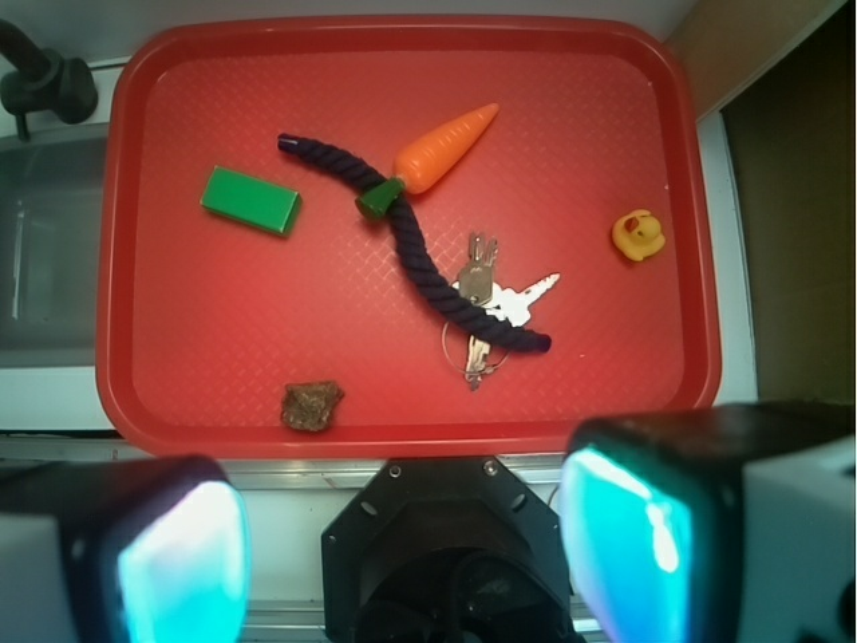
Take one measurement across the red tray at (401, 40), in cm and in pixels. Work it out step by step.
True span ≈ 40.3 cm
Edges: (102, 239), (707, 234)
Apparent span = √((707 − 102)² + (239 − 234)²) = 605 px
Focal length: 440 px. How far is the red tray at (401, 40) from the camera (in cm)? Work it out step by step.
Depth = focal length × true span / apparent span = 440 × 40.3 / 605 = 29.3 cm
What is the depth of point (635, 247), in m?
0.290
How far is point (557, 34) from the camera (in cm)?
29.8
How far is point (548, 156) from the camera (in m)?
0.303
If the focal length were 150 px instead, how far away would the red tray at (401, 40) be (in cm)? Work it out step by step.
Depth = focal length × true span / apparent span = 150 × 40.3 / 605 = 10.0 cm
